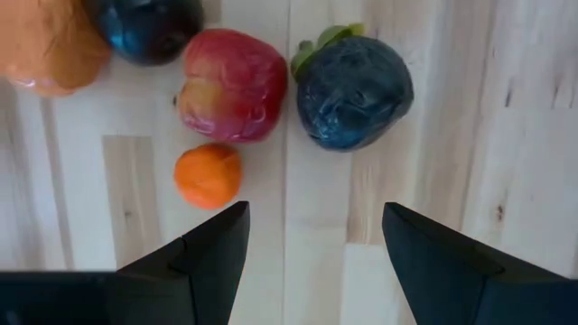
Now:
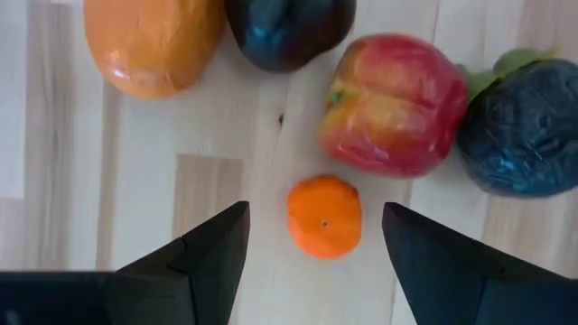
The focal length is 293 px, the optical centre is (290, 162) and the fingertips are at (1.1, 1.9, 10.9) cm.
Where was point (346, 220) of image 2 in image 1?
[215, 178]
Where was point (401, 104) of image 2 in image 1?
[213, 87]
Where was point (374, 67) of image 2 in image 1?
[194, 59]
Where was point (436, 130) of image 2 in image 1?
[248, 104]
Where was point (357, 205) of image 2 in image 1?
[225, 165]
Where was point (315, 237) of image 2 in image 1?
[194, 193]
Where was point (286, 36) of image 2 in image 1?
[139, 39]
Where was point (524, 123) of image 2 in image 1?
[315, 92]
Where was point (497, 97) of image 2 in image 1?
[305, 72]
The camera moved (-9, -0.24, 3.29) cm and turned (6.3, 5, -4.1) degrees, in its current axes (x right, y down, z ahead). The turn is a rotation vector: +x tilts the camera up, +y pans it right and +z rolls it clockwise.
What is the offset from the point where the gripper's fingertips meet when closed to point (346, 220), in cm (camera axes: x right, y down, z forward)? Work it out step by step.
Same point in image 1: (215, 178)
Lens distortion: small
Without the rotation = (215, 178) rotated by (-6.3, -5, 4.1) degrees = (184, 205)
Disparity in x = 184 - 346 = -162 px
Pixels from centre = 184 - 290 = -106 px
Depth = (focal length × move right - pixels from centre × move ahead) / disparity = (293 × (-9) - (-106) × 3.29) / (-162) = (-2637 - (-348.74)) / (-162) = -2288.26 / (-162) = 14.1 cm
Right of the camera = (x - centre x) × depth / focal length = (346 - 290) × 14.1 / 293 = 2.7 cm
Down from the camera = (y - centre y) × depth / focal length = (220 - 162) × 14.1 / 293 = 2.8 cm
From the fingertips = (right, down, depth) - fingertips = (2.7, 2.8, 14.1) - (1.1, 1.9, 10.9) = (1.6, 0.9, 3.2) cm
Between the fingers? no
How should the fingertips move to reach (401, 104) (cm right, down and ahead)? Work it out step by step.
Same point in image 1: (213, 87)
Lens distortion: small
Without the rotation = (213, 87) rotated by (-6.3, -5, 4.1) degrees = (192, 113)
Disparity in x = 192 - 401 = -209 px
Pixels from centre = 192 - 290 = -98 px
Depth = (focal length × move right - pixels from centre × move ahead) / disparity = (293 × (-9) - (-98) × 3.29) / (-209) = (-2637 - (-322.42)) / (-209) = -2314.58 / (-209) = 11.1 cm
Right of the camera = (x - centre x) × depth / focal length = (401 - 290) × 11.1 / 293 = 4.2 cm
Down from the camera = (y - centre y) × depth / focal length = (104 - 162) × 11.1 / 293 = -2.2 cm
From the fingertips = (right, down, depth) - fingertips = (4.2, -2.2, 11.1) - (1.1, 1.9, 10.9) = (3.1, -4.1, 0.2) cm
Between the fingers? no
